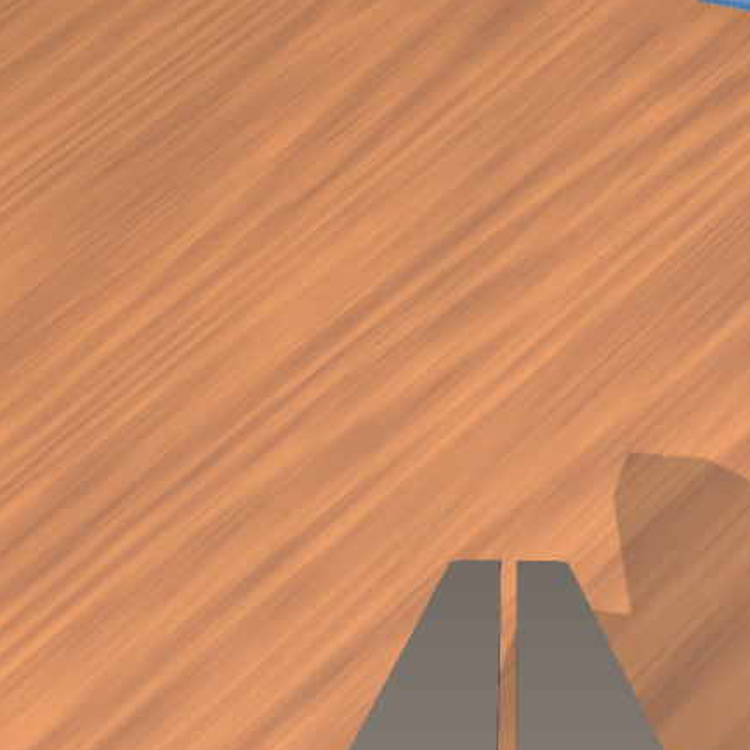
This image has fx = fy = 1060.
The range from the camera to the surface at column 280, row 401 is 22.3 centimeters.
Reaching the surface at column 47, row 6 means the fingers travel 14.6 centimeters to the left, 4.6 centimeters up and 23.9 centimeters forward.
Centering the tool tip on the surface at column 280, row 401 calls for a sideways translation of 4.9 centimeters to the left.
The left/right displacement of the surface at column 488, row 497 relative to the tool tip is 0.4 centimeters to the left.
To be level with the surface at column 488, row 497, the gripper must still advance 6.0 centimeters.
